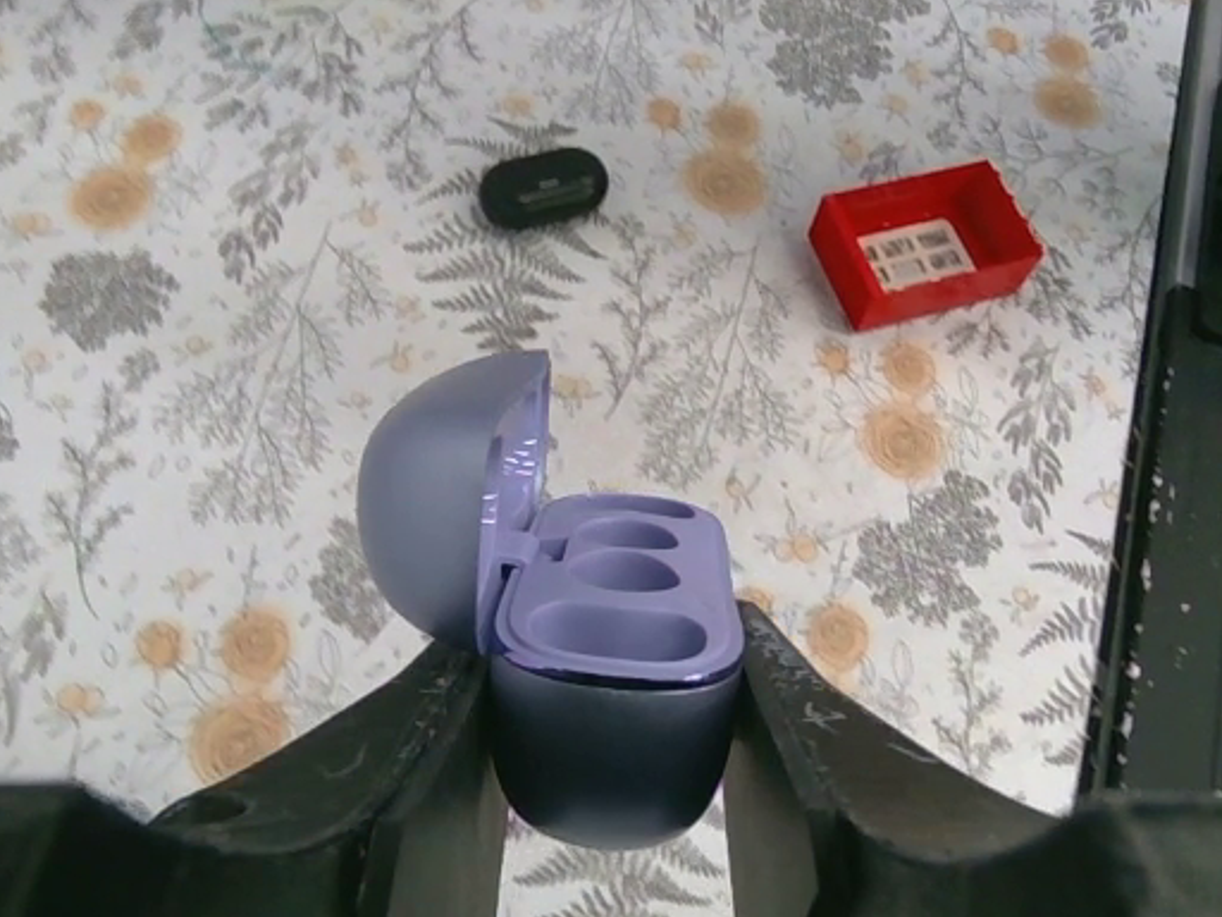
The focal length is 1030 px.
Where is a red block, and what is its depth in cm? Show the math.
Position in the image: (924, 242)
Edge pixels: (824, 268), (1026, 219)
Span in the image = √((1026 − 824)² + (268 − 219)²) = 208 px
Real span ≈ 10.8 cm
Depth = focal length × real span / span in the image = 1030 × 10.8 / 208 = 53.5 cm
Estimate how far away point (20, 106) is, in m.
0.531
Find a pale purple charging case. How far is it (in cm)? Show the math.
Position in the image: (571, 583)
Edge pixels: (440, 375), (703, 808)
Span in the image = √((703 − 440)² + (808 − 375)²) = 507 px
Real span ≈ 5.7 cm
Depth = focal length × real span / span in the image = 1030 × 5.7 / 507 = 11.6 cm
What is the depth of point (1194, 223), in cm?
56.8
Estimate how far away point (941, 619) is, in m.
0.461
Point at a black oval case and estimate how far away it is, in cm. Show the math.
Position in the image: (538, 189)
Edge pixels: (480, 204), (607, 172)
Span in the image = √((607 − 480)² + (204 − 172)²) = 131 px
Real span ≈ 6.7 cm
Depth = focal length × real span / span in the image = 1030 × 6.7 / 131 = 52.7 cm
